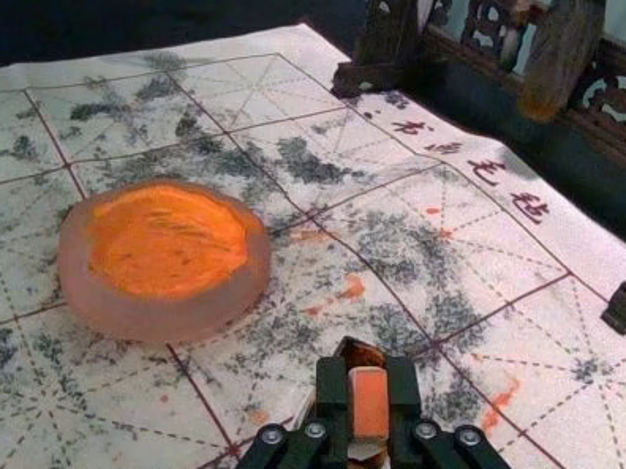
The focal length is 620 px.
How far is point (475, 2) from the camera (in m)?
0.395
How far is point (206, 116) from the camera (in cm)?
41.1
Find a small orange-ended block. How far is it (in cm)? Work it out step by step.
Pixel: (369, 381)
Endpoints: (366, 366), (371, 440)
Size in the image = √((371 - 366)² + (440 - 366)²) = 74 px
Physical size ≈ 1.7 cm
Depth = focal length · physical size / size in the image = 620 · 1.7 / 74 = 14.2 cm
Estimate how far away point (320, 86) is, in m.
0.469
